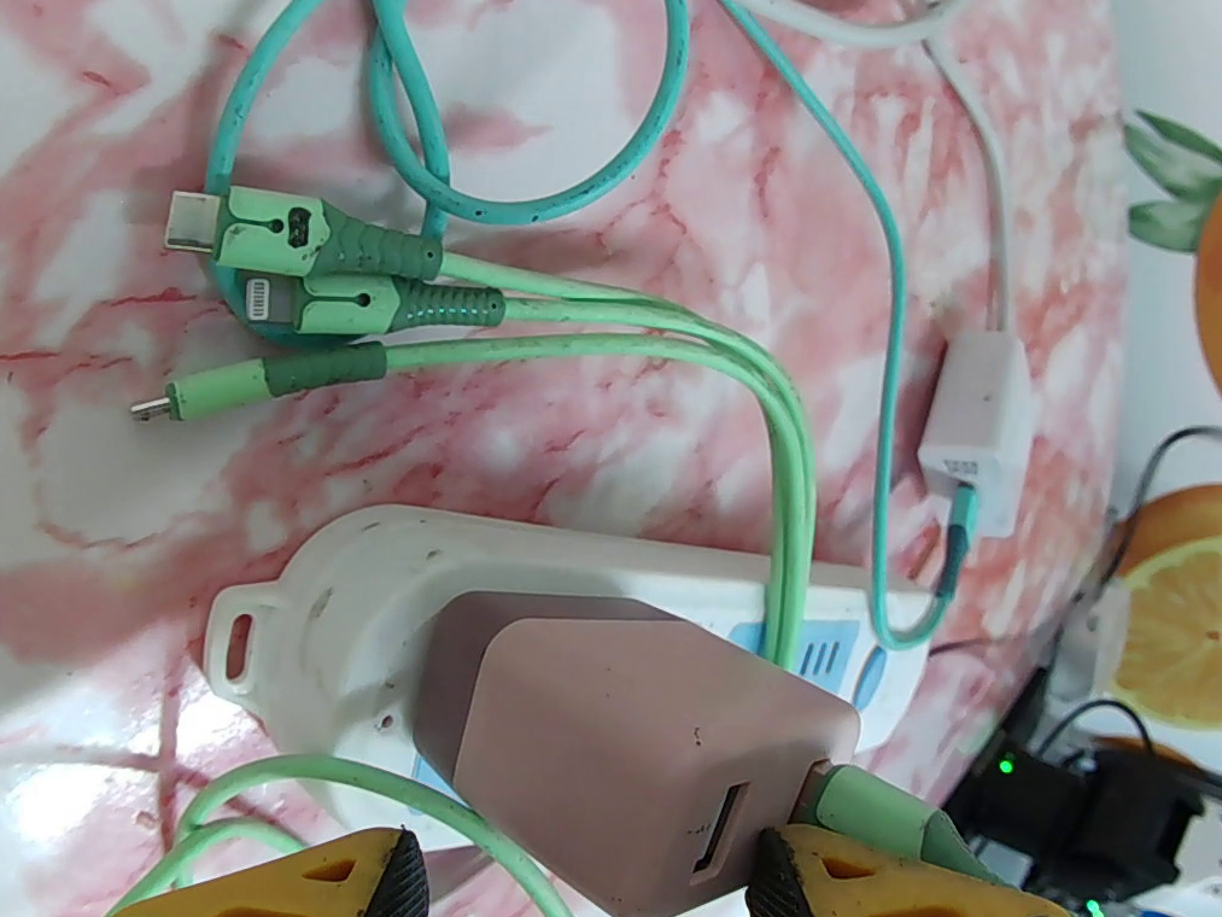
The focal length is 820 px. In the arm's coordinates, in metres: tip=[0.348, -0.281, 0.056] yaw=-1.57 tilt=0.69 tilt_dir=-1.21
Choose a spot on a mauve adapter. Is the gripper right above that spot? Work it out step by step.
Mauve adapter: pixel (626, 759)
Spot straight below the gripper: (538, 838)
Gap right in the image ≈ 0.000 m
Gap up in the image ≈ 0.021 m
Image right, in the arm's axes = (cos(yaw), sin(yaw)) = (cos(-1.57), sin(-1.57)) = (0.001, -1.000)
Image up, in the arm's axes = (-sin(yaw), cos(yaw)) = (1.000, 0.001)
Move = gap right × image right + gap up × image up = 0.000 × (0.001, -1.000) + 0.021 × (1.000, 0.001) = (0.021, 0.000) m
Goal = tip + move = (0.348, -0.281) + (0.021, 0.000) = (0.369, -0.281) m
Length of the move = √(0.021² + 0.000²) = 0.021 m
Lined up (within 0.02 m)? 0.021 ≥ 0.02, so no
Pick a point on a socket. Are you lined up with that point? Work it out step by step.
Socket: pixel (311, 615)
Spot straight below the gripper: (538, 838)
Gap right in the image ≈ -0.011 m
Gap up in the image ≈ 0.020 m
Image right, in the arm's axes = (cos(yaw), sin(yaw)) = (cos(-1.57), sin(-1.57)) = (0.001, -1.000)
Image up, in the arm's axes = (-sin(yaw), cos(yaw)) = (1.000, 0.001)
Move = gap right × image right + gap up × image up = -0.011 × (0.001, -1.000) + 0.020 × (1.000, 0.001) = (0.020, 0.011) m
Goal = tip + move = (0.348, -0.281) + (0.020, 0.011) = (0.368, -0.270) m
Length of the move = √(0.020² + 0.011²) = 0.023 m
Lined up (within 0.02 m)? 0.023 ≥ 0.02, so no
